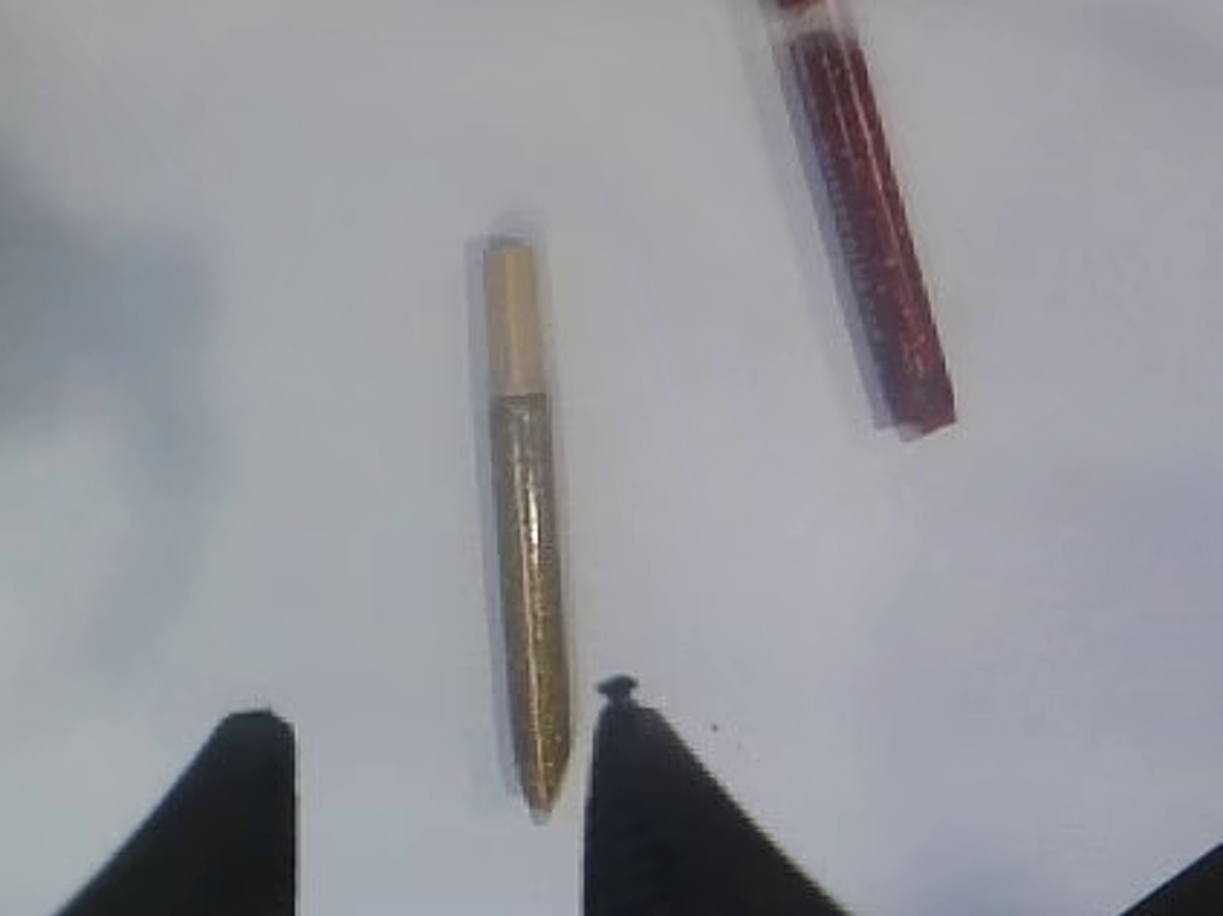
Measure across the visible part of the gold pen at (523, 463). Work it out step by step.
Actual size: about 12.9 cm
Opposite edges: (508, 237), (546, 811)
Apparent size = sqrt((546 - 508)^2 + (811 - 237)^2) = 575 px
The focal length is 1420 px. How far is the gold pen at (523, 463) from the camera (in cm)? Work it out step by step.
Distance from the camera = focal length * actual size / apparent size = 1420 * 12.9 / 575 = 31.9 cm
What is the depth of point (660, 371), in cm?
32.2
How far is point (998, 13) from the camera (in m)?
0.313
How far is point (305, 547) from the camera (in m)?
0.326
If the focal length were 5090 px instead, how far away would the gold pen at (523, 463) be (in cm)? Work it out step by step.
Distance from the camera = focal length * actual size / apparent size = 5090 * 12.9 / 575 = 114.2 cm
